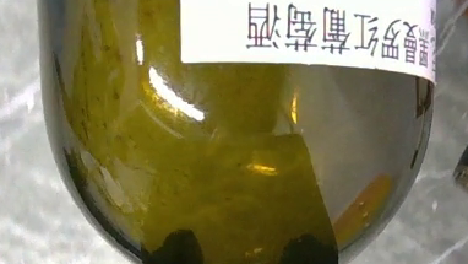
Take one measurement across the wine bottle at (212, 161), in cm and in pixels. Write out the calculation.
Actual size ≈ 7.3 cm
Opposite edges: (58, 161), (420, 161)
Size in pixels = 420 - 58 = 362 px
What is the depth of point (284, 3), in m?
0.086
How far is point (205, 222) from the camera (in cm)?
9.5
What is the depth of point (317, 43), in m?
0.089
